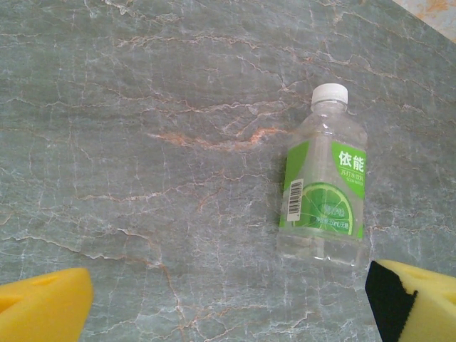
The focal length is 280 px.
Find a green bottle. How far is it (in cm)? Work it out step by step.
Pixel: (323, 177)
Opposite edges: (285, 170), (365, 176)
Size in pixels = sqrt((365 - 285)**2 + (176 - 170)**2) = 80 px
True size ~ 6.5 cm
Depth = focal length * true size / size in pixels = 280 * 6.5 / 80 = 22.8 cm
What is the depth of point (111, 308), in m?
0.20
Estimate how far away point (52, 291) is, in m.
0.08
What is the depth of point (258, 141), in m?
0.26
